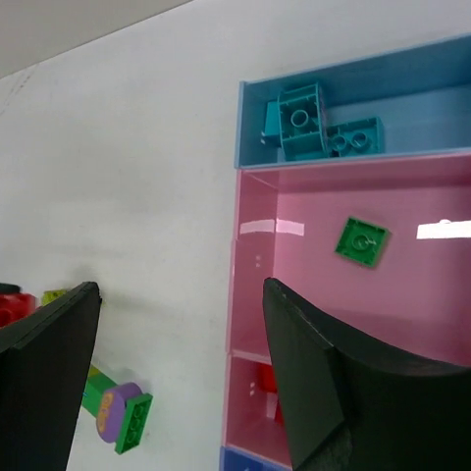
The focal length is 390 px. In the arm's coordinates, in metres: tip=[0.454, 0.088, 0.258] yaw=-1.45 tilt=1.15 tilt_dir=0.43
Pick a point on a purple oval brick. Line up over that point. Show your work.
Purple oval brick: at (110, 416)
Going straight down, the gripper lands at: (339, 298)
Gap right in the image ≈ -0.256 m
Gap up in the image ≈ -0.126 m
Image right, in the arm's axes = (cos(yaw), sin(yaw)) = (cos(-1.45), sin(-1.45)) = (0.121, -0.993)
Image up, in the arm's axes = (-sin(yaw), cos(yaw)) = (0.993, 0.121)
Move = gap right × image right + gap up × image up = -0.256 × (0.121, -0.993) + (-0.126) × (0.993, 0.121) = (-0.156, 0.239) m
New position = tip + move = (0.454, 0.088) + (-0.156, 0.239) = (0.298, 0.327) m
Distance to move = √((-0.156)² + 0.239²) = 0.285 m
Lined up already (within 0.02 m)? 0.285 ≥ 0.02, so no
